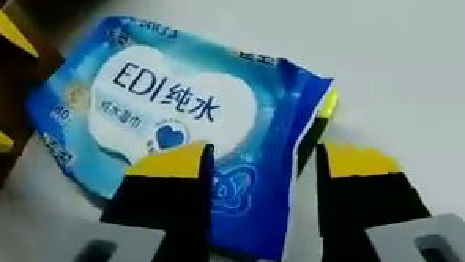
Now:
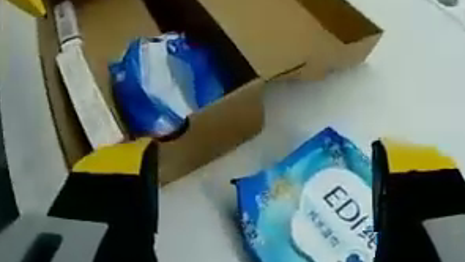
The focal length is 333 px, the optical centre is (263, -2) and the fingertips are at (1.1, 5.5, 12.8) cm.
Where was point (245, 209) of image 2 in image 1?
[44, 129]
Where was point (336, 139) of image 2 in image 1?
[115, 24]
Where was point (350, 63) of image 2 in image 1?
out of view
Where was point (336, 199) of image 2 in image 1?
[127, 77]
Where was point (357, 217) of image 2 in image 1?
[154, 84]
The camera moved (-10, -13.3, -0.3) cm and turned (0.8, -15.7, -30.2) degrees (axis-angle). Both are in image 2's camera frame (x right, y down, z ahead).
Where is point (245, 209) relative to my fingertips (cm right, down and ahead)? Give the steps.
Same point in image 1: (44, 129)
Lens distortion: too large to triangulate
Depth by eye ≈ 20.2 cm
Right of the camera ≈ -1.3 cm
Down from the camera ≈ 14.9 cm
Offset = (right, down, depth) - fingertips = (-1.3, 14.9, 20.2) - (1.1, 5.5, 12.8) = (-2.4, 9.4, 7.4) cm
Between the fingers? no
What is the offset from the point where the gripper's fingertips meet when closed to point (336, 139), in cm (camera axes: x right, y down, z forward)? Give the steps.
Same point in image 1: (115, 24)
Lens distortion: too large to triangulate
Depth by eye ≈ 24.8 cm
Right of the camera ≈ 5.9 cm
Down from the camera ≈ 11.4 cm
Offset = (right, down, depth) - fingertips = (5.9, 11.4, 24.8) - (1.1, 5.5, 12.8) = (4.8, 5.9, 12.0) cm
Between the fingers? no
